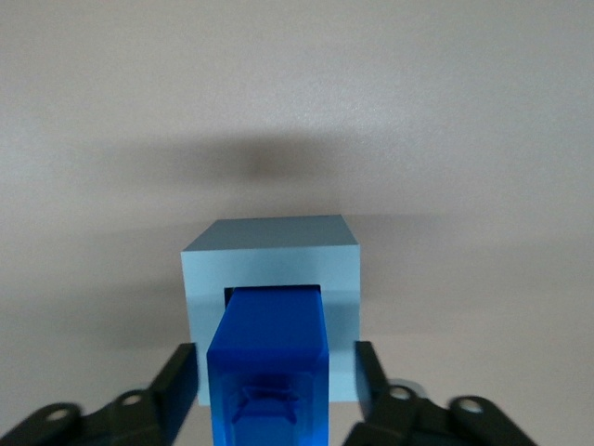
real distance the point at (202, 267) to the point at (515, 338): 24 centimeters.
the point at (77, 87) distance from the point at (320, 59): 16 centimeters.
nearer of the point at (355, 116) and the point at (558, 394): The point at (355, 116).
